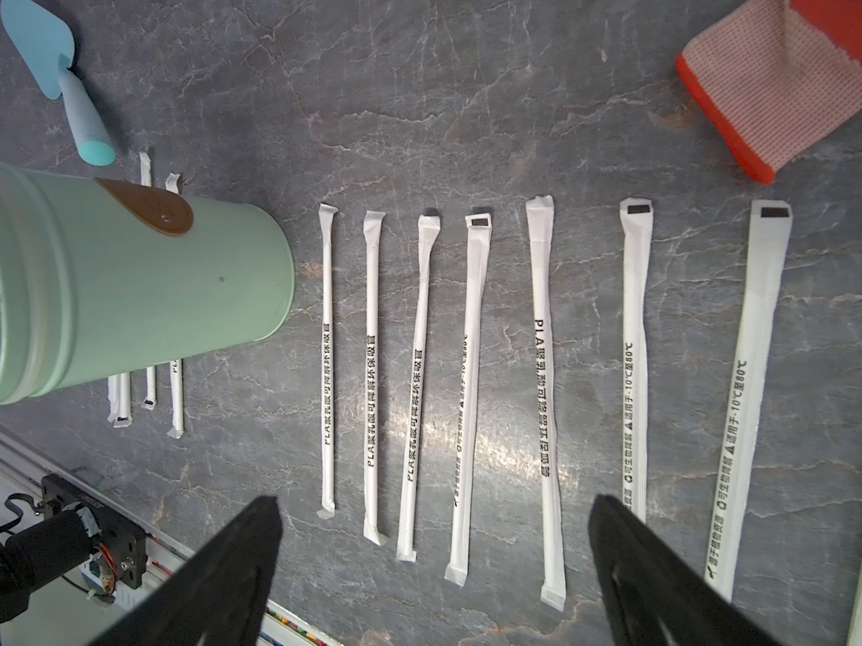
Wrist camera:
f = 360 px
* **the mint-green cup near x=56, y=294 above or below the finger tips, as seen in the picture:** above
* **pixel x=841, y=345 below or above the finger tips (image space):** above
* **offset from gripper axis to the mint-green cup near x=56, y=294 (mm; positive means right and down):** [-162, -25]
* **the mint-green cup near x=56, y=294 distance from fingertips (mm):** 181
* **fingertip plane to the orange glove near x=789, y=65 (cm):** 12.4
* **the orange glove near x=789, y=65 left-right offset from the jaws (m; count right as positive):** +0.154
